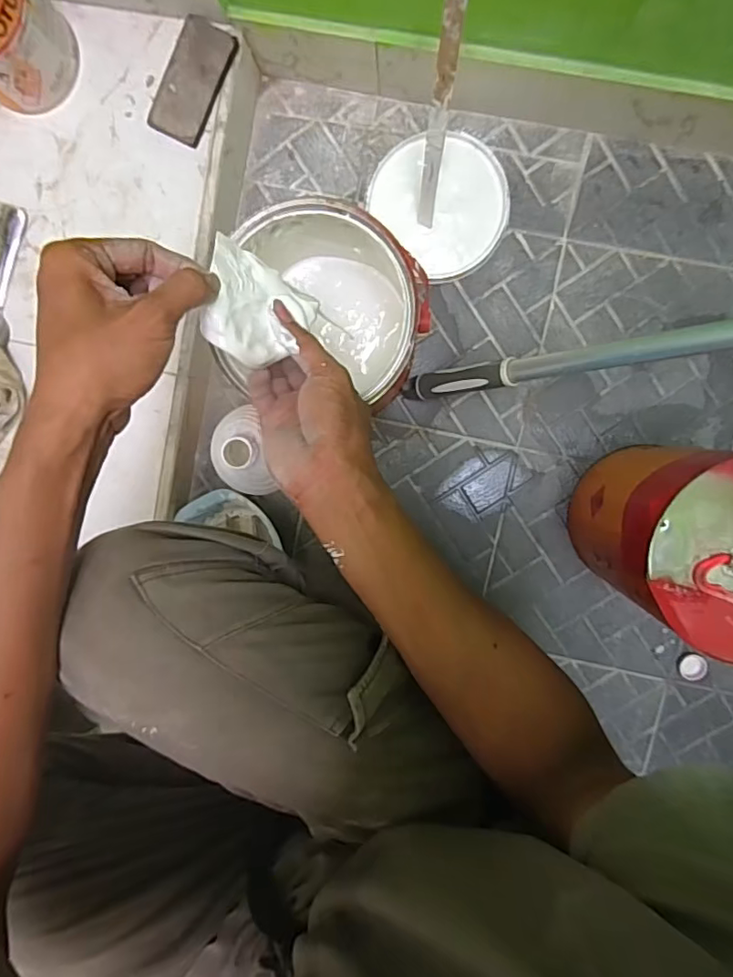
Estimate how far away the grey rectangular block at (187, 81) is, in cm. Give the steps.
Edges: (215, 25), (169, 137)
Physical span ~ 12.5 cm
Span in pixels = sqrt((215 - 169)**2 + (137 - 25)**2) = 121 px
Focal length ~ 550 px
Distance from the camera = focal length * physical span / span in pixels = 550 * 12.5 / 121 = 56.8 cm
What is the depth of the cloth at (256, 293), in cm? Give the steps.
Edges: (213, 249), (315, 321)
Physical span ~ 8.3 cm
Span in pixels = sqrt((315 - 213)**2 + (321 - 249)**2) = 125 px
Distance from the camera = focal length * physical span / span in pixels = 550 * 8.3 / 125 = 36.5 cm
